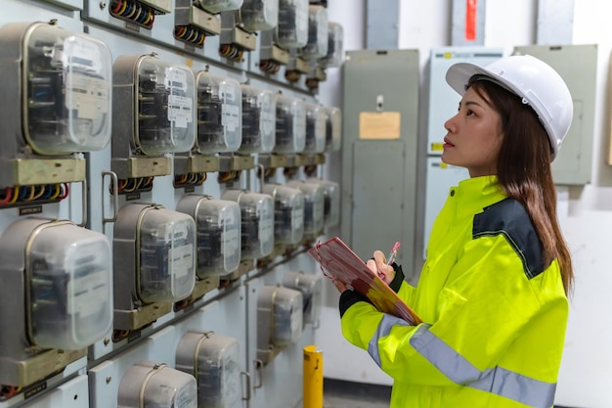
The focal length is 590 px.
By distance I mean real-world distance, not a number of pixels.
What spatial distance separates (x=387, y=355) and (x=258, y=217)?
939 millimetres

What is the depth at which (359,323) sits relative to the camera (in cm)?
146

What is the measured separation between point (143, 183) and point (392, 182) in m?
1.99

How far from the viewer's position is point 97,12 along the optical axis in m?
1.38

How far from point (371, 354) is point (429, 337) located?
6.7 inches

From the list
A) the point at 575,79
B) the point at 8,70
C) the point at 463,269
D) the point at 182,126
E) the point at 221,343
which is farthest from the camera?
the point at 575,79

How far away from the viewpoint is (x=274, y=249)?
2.60 metres

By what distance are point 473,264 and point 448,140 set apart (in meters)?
0.36

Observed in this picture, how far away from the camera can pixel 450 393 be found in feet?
4.46

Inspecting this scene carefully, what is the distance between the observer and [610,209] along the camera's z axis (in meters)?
3.18

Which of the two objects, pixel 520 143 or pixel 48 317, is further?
pixel 520 143

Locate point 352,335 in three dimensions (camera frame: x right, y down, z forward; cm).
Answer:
(12, 33, 148)

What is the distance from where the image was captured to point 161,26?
1670mm

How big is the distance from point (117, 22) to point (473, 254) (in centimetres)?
102

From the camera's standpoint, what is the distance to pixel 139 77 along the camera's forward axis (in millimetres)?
1476

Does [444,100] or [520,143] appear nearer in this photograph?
[520,143]

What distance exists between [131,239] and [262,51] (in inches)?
47.1

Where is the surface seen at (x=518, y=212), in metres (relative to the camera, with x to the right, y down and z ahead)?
(0.47, 0.02, 1.31)

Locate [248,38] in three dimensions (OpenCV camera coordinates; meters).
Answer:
(-0.21, -0.60, 2.14)

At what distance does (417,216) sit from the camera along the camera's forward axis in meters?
3.43

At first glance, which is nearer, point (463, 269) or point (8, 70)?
point (8, 70)

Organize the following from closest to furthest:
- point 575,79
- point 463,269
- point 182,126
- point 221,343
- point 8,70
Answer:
1. point 8,70
2. point 463,269
3. point 182,126
4. point 221,343
5. point 575,79

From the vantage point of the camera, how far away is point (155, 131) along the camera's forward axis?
150cm
